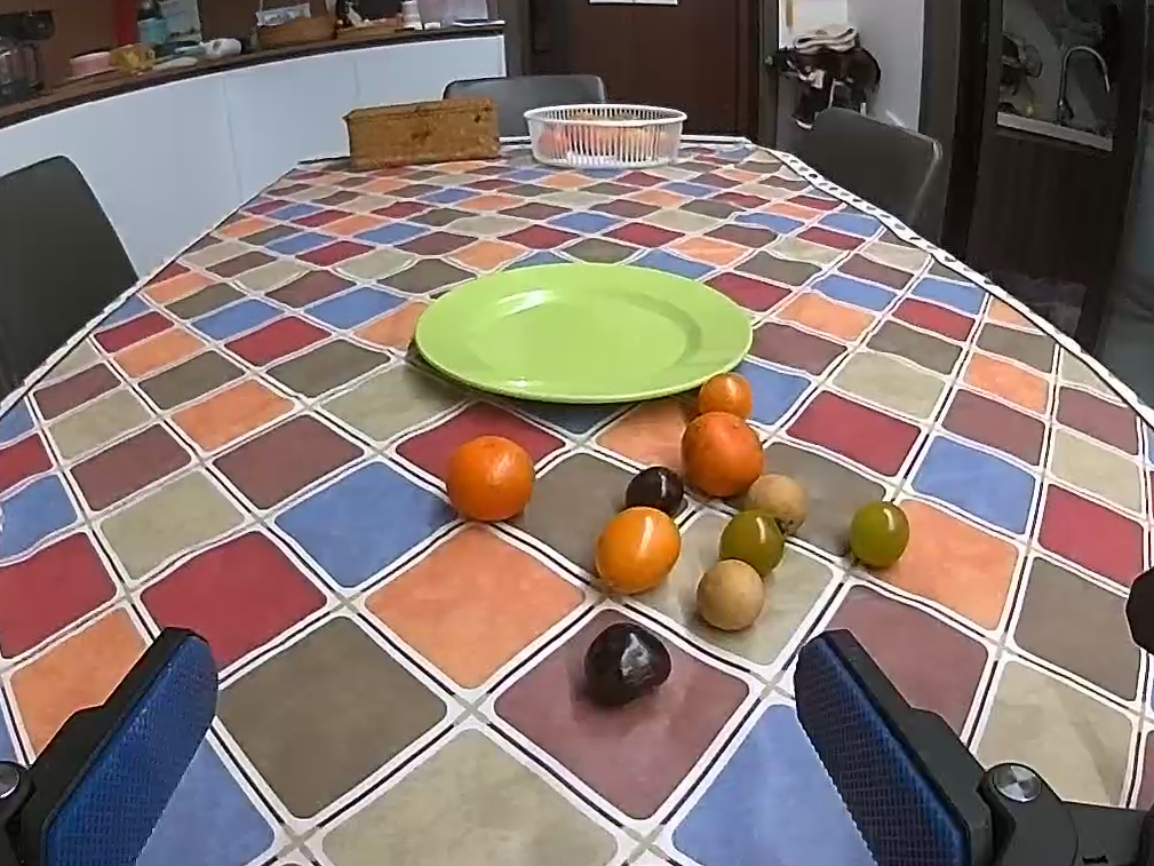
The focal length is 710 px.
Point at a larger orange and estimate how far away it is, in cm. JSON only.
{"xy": [721, 454], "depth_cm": 30.7}
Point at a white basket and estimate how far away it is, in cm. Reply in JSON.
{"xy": [606, 132], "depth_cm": 96.9}
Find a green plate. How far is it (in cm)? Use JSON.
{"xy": [581, 331], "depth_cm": 47.6}
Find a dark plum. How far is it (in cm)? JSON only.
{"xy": [652, 489], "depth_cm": 30.1}
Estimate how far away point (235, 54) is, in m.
1.964
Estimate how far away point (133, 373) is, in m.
0.486
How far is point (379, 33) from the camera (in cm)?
191.3
